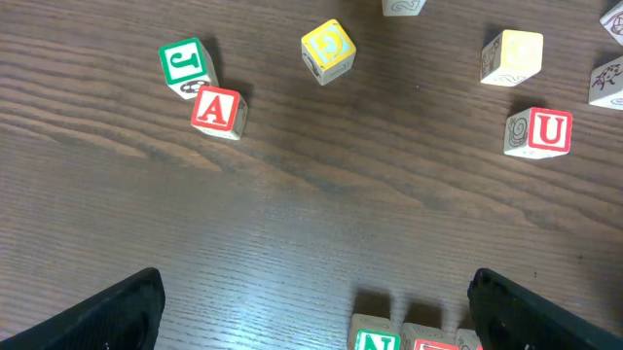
Prompt: Were the wrist camera rolled upside down about its lens axis, would the red-bordered cube at pixel [219, 113] show up to the left or right of the yellow cube at pixel [513, 52]?
Response: Right.

Prompt: Relative to the yellow cube at pixel [513, 52], is steering to the right a move toward or away from it?
Response: Toward.

